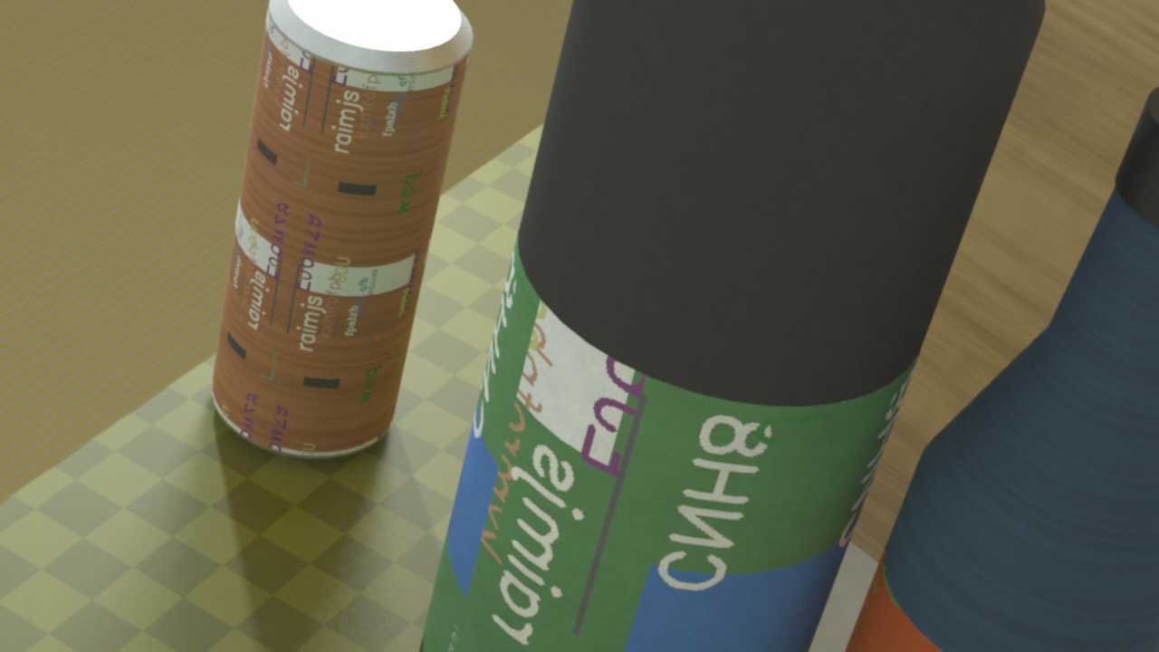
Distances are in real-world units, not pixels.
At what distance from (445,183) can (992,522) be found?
6.689 ft

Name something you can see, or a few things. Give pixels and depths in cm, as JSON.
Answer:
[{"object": "can", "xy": [336, 218], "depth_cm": 59.1}]

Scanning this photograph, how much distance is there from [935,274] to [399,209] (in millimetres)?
191

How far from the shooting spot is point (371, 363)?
0.625 m

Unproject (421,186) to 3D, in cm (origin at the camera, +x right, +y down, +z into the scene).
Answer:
(-4.1, -3.6, 59.6)

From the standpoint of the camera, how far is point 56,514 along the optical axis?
60.3 cm

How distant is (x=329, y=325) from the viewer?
24.04 inches

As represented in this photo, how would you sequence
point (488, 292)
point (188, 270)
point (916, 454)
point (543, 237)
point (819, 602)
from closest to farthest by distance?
point (543, 237) → point (819, 602) → point (916, 454) → point (488, 292) → point (188, 270)

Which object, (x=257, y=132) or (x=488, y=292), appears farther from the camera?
(x=488, y=292)

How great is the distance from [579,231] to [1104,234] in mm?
99

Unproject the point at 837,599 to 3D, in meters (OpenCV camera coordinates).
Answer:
(0.073, 0.077, 0.642)

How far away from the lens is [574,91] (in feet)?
1.428

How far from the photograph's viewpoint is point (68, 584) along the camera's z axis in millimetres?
583

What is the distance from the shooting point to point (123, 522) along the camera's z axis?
1.989 ft

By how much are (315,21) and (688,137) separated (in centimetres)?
18.4

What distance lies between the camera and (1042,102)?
57.3cm

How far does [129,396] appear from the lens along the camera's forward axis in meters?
2.057

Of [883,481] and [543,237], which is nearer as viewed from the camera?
[543,237]
